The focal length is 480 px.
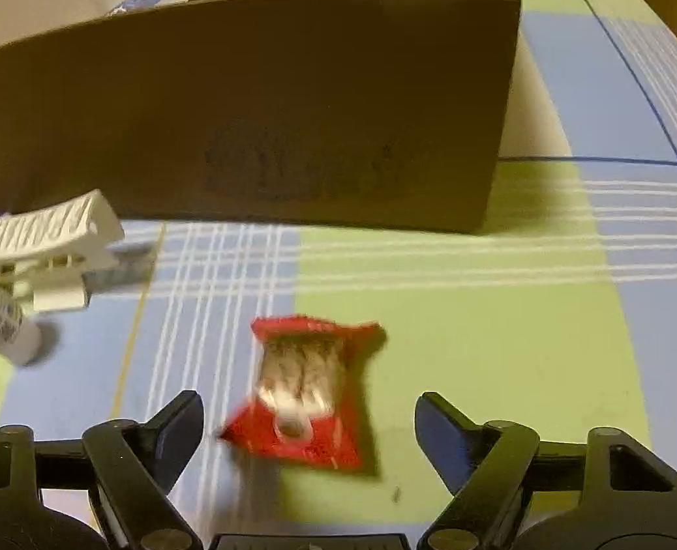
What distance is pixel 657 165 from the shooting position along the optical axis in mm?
218

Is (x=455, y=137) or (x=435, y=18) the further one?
(x=455, y=137)

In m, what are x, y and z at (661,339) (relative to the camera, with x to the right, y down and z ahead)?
(0.135, 0.026, 0.169)

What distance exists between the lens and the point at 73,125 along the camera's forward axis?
179 millimetres

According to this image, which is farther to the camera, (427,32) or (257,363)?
(257,363)

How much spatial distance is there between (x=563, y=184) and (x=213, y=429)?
193 millimetres

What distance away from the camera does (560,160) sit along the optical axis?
225 mm

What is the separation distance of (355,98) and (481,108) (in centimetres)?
4.2

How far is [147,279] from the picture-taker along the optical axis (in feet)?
0.703

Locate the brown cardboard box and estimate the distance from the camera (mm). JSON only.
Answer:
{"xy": [213, 107], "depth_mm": 166}

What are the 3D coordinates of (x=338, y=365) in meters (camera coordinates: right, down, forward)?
(0.000, 0.032, 0.167)

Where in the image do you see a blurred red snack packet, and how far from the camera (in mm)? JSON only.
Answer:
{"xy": [303, 393], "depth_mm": 158}

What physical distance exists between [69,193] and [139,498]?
20.7 centimetres

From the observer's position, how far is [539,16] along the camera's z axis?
0.992 ft

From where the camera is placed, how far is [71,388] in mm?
187

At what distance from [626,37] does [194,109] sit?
0.316 meters

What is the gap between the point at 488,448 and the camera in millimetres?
94

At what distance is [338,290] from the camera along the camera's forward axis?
200 mm
